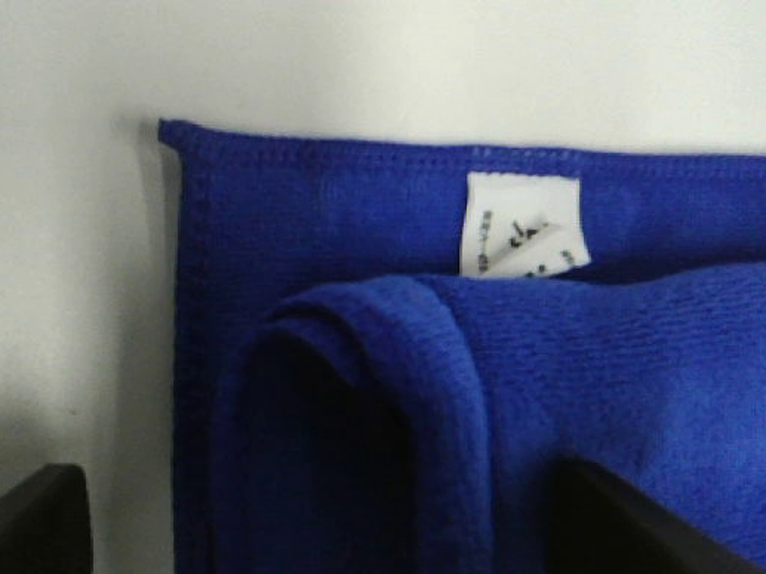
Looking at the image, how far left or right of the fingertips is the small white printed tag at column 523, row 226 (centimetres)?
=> Right by 4.1 centimetres
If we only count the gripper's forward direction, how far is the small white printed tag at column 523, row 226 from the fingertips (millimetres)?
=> About 41 millimetres
